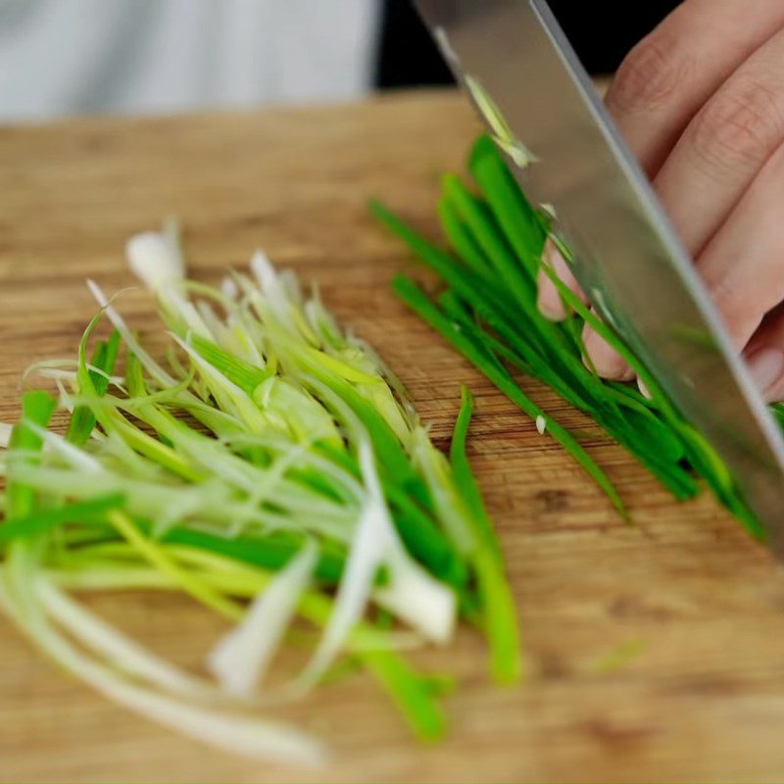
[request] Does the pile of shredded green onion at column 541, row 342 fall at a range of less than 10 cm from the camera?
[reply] no
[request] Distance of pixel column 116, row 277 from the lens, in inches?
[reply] 11.4 in
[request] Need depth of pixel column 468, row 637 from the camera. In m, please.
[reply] 0.217 m
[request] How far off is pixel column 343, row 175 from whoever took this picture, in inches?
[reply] 12.6 in
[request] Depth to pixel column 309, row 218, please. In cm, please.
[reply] 30.7 cm
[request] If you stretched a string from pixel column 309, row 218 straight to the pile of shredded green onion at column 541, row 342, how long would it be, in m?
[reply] 0.064 m
